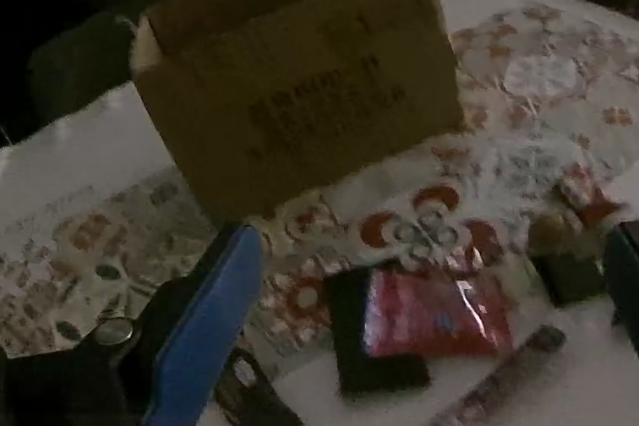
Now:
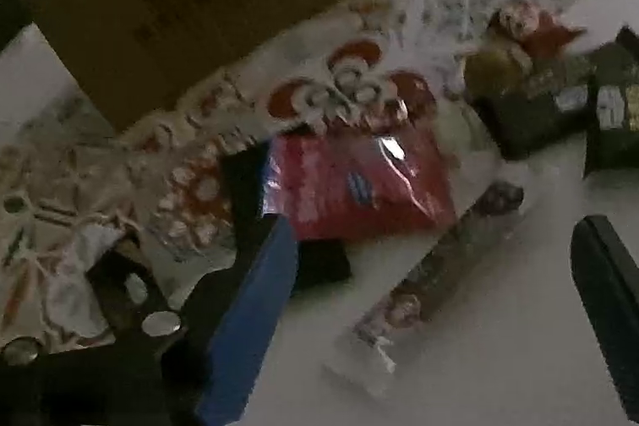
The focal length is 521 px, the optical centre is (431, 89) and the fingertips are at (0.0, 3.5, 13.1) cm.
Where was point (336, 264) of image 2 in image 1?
[418, 373]
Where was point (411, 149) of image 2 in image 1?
[482, 291]
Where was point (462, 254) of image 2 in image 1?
[516, 375]
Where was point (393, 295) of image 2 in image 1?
[463, 401]
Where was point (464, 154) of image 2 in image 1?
[523, 298]
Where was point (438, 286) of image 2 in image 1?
[495, 395]
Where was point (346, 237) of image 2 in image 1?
[428, 355]
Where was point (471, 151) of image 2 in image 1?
[528, 297]
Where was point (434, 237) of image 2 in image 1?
[496, 362]
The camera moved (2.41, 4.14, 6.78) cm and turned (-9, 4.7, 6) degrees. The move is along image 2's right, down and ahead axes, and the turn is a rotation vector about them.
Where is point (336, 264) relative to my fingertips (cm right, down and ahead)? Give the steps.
In image 1: (418, 373)
Lens distortion: too large to triangulate
Estimated depth ~ 20.0 cm
Right of the camera ~ -3.8 cm
Down from the camera ~ 7.0 cm
From the fingertips = (right, down, depth) - fingertips = (-3.8, 7.0, 20.0) - (0.0, 3.5, 13.1) = (-3.8, 3.5, 6.9) cm
If I closed now, would that point be between the fingertips? no
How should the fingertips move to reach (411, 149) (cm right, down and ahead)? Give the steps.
In image 1: (482, 291)
Lens distortion: too large to triangulate
Estimated depth ~ 22.6 cm
Right of the camera = (x - centre x) * depth / focal length = (411 - 431) * 22.6 / 521 = -0.9 cm
Down from the camera = (y - centre y) * depth / focal length = (149 - 89) * 22.6 / 521 = 2.6 cm
From the fingertips = (right, down, depth) - fingertips = (-0.9, 2.6, 22.6) - (0.0, 3.5, 13.1) = (-0.9, -0.9, 9.5) cm
If I closed now, would that point be between the fingertips? no
